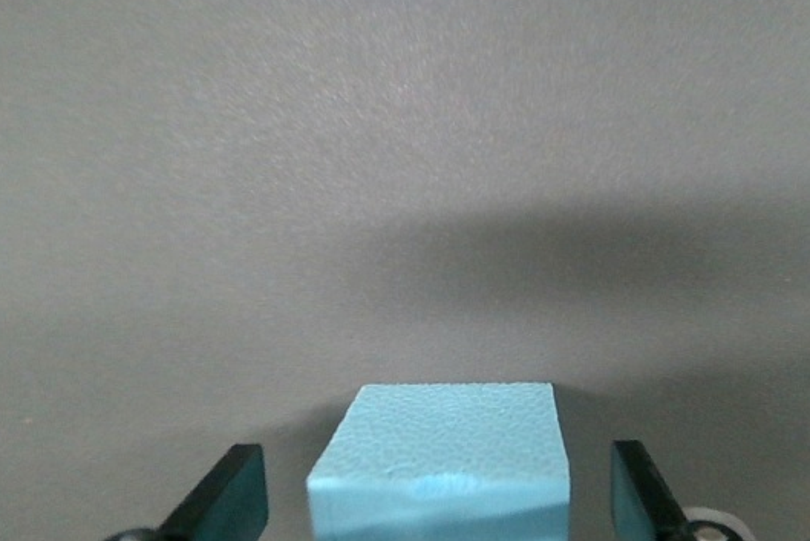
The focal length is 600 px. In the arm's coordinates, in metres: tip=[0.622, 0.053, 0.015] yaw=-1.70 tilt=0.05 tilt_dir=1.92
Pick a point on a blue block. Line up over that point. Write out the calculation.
Blue block: at (444, 494)
Spot straight below the gripper: (440, 480)
Offset right in the image ≈ 0.005 m
Offset up in the image ≈ 0.018 m (as if seen from straight overhead; perspective puts the point's pixel below the landing spot)
Image right, in the arm's axes = (cos(yaw), sin(yaw)) = (cos(-1.70), sin(-1.70)) = (-0.129, -0.992)
Image up, in the arm's axes = (-sin(yaw), cos(yaw)) = (0.992, -0.129)
Move = offset right × image right + offset up × image up = 0.005 × (-0.129, -0.992) + 0.018 × (0.992, -0.129) = (0.017, -0.007) m
Goal = tip + move = (0.622, 0.053) + (0.017, -0.007) = (0.639, 0.046) m
Distance to move = √(0.017² + (-0.007)²) = 0.018 m
Lined up before the move (within 0.02 m)? 0.018 < 0.02, so yes
